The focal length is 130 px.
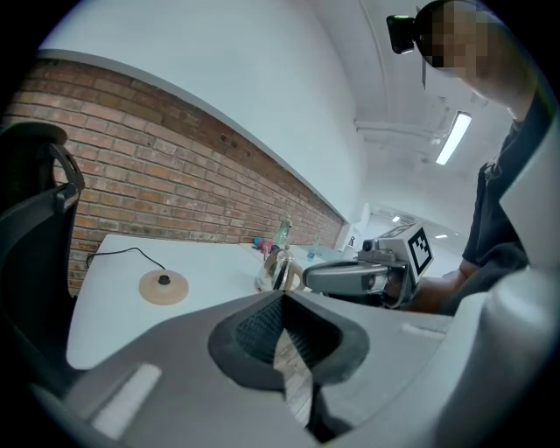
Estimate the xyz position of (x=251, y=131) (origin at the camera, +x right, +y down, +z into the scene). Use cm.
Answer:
(-17.1, -49.8, 61.7)

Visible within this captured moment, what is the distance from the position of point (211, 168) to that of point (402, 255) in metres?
0.842

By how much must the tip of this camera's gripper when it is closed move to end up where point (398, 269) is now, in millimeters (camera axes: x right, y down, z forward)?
(142, 5, 25)

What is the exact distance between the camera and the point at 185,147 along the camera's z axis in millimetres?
514

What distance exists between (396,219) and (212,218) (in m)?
6.866

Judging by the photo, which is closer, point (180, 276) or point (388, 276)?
point (388, 276)

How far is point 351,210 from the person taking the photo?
8.900 feet

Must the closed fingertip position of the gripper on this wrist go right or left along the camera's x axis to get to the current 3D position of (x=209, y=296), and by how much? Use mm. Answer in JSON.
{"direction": "left", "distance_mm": 257}

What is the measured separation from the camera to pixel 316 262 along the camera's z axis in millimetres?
1174

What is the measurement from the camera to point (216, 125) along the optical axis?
58.1cm

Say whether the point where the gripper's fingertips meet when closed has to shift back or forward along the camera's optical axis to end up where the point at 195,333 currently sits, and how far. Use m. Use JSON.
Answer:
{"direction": "back", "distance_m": 0.068}

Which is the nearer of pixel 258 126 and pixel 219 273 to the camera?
pixel 219 273

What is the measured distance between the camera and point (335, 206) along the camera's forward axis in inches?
74.17

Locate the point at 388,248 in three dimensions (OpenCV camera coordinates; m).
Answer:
(0.153, 0.036, 0.160)

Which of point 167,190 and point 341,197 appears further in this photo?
point 341,197

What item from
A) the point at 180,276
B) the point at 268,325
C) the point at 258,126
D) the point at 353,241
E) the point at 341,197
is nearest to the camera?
the point at 268,325

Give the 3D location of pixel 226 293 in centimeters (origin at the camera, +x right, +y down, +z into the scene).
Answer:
(-20.9, 25.5, 42.9)

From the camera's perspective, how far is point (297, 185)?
1.282m

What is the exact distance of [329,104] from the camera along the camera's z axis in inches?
40.86

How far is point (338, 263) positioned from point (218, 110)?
0.745 metres

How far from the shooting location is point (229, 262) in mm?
654

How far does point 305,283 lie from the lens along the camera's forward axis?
15.2cm

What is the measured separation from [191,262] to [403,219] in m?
6.920

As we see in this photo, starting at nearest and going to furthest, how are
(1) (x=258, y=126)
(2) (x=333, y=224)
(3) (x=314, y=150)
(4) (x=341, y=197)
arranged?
(1) (x=258, y=126)
(3) (x=314, y=150)
(4) (x=341, y=197)
(2) (x=333, y=224)

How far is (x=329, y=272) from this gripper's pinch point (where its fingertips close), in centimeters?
5.9

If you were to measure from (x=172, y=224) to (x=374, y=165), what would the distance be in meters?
3.828

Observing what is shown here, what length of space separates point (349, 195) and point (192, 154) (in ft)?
7.958
